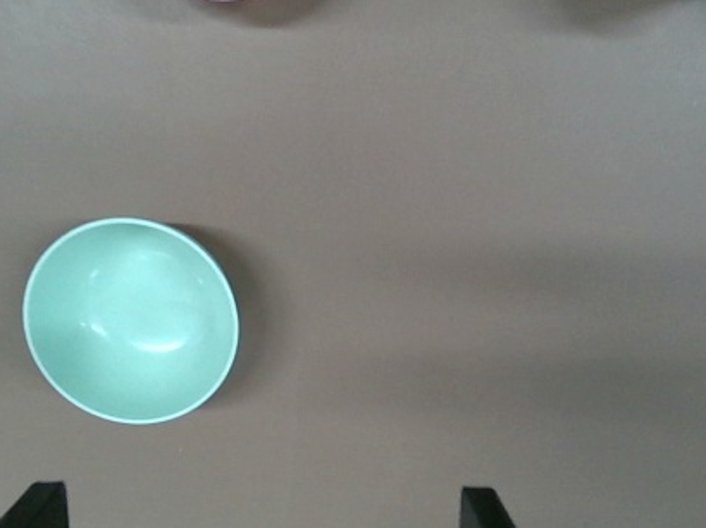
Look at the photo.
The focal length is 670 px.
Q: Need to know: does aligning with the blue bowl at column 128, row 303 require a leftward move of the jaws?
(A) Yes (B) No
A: A
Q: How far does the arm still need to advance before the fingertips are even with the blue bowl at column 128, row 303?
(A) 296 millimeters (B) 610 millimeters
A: A
